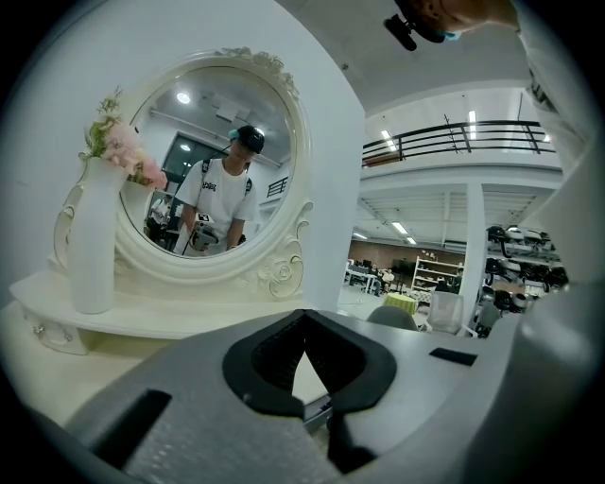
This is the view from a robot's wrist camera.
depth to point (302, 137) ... 397 mm
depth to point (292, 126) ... 391 mm
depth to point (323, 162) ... 493 mm
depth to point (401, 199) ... 2859 mm
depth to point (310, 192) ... 462 mm
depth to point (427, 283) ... 4472 mm
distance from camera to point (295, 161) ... 418 mm
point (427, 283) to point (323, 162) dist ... 6646 mm
